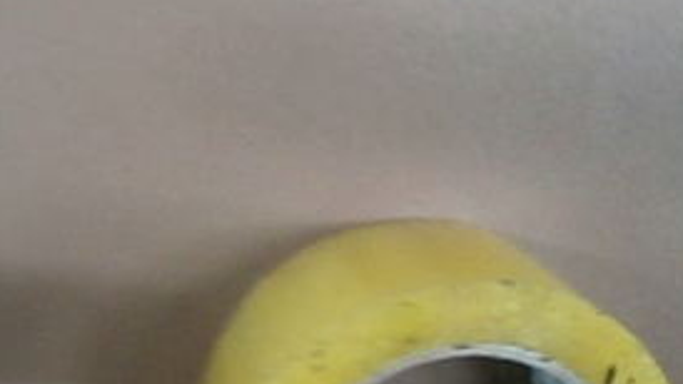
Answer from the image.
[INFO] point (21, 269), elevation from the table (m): 0.000
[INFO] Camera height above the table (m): 0.225
